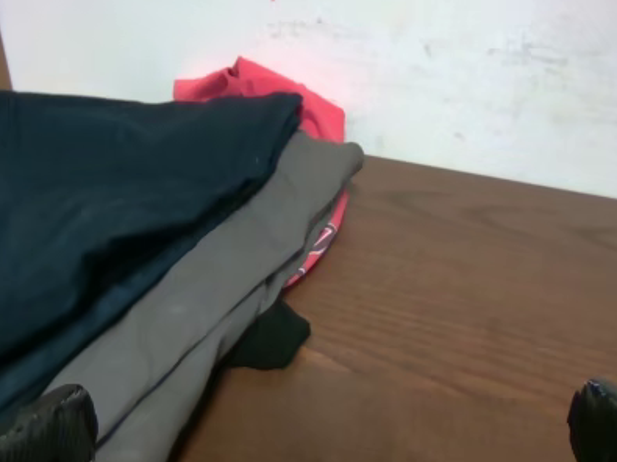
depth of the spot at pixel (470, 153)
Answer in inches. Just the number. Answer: 23.3
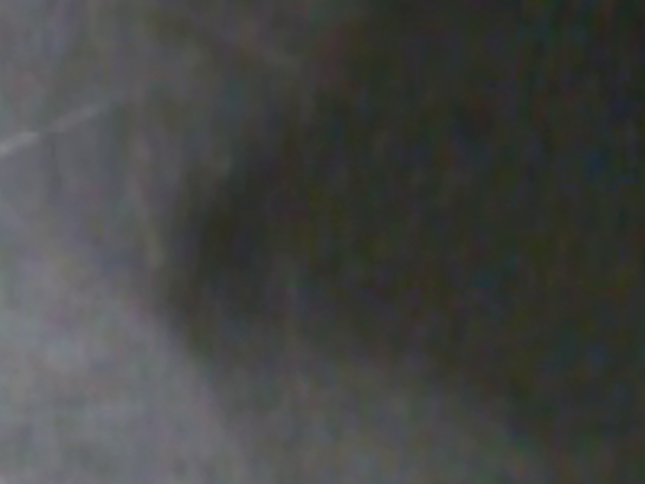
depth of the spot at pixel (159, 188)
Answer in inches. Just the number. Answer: 5.6
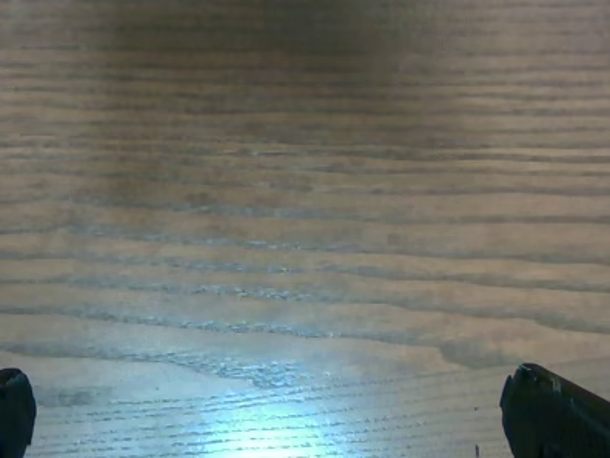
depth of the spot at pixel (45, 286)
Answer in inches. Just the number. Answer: 7.5
